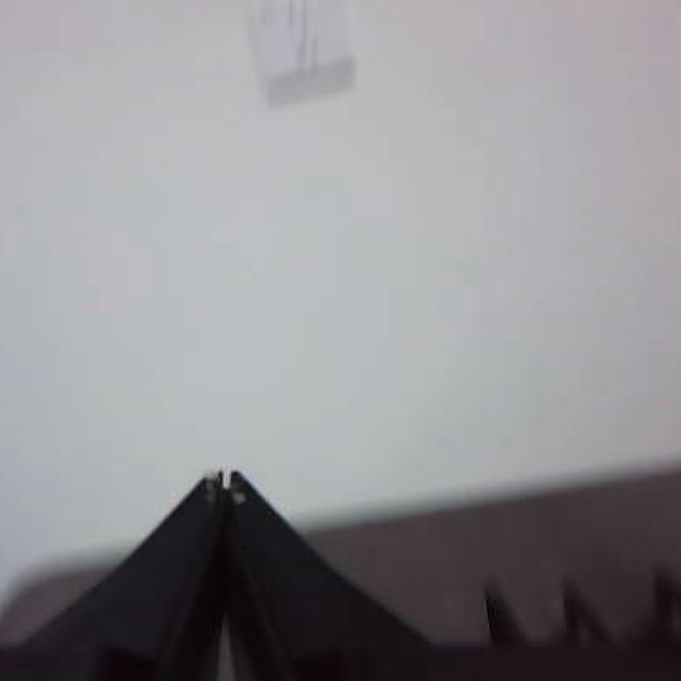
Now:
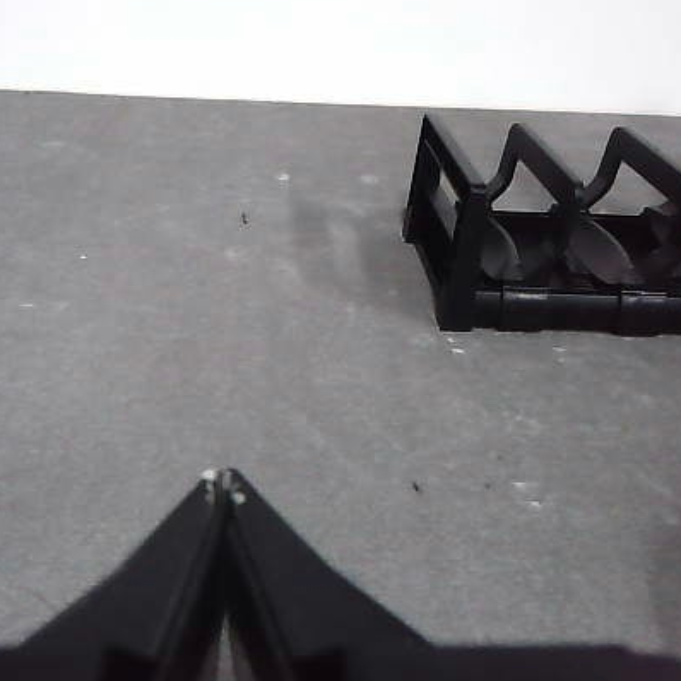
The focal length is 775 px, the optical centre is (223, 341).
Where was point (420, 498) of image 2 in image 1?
out of view
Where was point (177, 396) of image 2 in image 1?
out of view
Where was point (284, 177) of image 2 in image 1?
hidden
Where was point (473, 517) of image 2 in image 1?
out of view
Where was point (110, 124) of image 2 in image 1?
hidden
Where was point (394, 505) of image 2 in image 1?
out of view
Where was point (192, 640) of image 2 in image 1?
on the gripper
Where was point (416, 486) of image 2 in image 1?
out of view
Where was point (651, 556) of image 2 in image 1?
out of view
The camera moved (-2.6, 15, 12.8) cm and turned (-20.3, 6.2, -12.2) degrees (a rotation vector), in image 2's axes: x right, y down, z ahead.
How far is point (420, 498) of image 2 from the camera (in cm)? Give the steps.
In image 1: out of view, so can't triangulate
Depth ≈ 29.8 cm
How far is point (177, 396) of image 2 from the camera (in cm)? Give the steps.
In image 1: out of view, so can't triangulate
Depth ≈ 34.6 cm
